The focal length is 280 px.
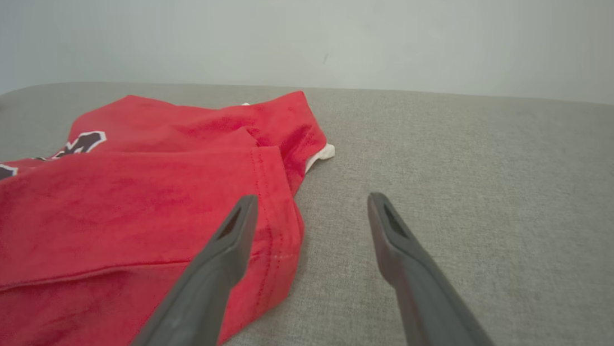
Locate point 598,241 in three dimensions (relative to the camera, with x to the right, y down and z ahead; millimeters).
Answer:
(184, 42, 153)

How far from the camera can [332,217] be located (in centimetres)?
18.7

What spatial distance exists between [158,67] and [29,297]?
0.577 metres

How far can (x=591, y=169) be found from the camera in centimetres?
20.6

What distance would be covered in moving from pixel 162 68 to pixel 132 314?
0.589m

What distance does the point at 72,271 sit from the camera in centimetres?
13.1

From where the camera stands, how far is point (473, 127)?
26.6 cm

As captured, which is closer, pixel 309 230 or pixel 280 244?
pixel 280 244

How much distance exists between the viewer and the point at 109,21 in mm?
574

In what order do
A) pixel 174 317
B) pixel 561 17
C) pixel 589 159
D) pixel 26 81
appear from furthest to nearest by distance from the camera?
pixel 26 81 > pixel 561 17 > pixel 589 159 > pixel 174 317

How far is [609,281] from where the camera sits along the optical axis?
0.438ft

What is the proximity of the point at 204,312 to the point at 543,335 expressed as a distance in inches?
6.19

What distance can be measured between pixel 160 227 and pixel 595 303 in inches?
9.33

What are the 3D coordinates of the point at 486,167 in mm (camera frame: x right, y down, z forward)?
(145, -5, 213)

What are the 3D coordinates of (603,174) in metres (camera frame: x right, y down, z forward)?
(0.241, 0.000, 0.201)

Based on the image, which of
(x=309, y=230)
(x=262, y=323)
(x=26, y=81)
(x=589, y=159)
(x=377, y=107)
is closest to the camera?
(x=262, y=323)

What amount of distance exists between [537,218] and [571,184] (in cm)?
5.8

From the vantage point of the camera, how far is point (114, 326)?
13.9 centimetres

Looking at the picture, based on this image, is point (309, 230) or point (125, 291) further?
point (309, 230)

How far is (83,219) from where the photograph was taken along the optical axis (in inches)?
5.76

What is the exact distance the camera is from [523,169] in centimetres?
20.9

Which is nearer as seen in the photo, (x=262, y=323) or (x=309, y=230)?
(x=262, y=323)

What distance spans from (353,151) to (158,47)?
53.1cm
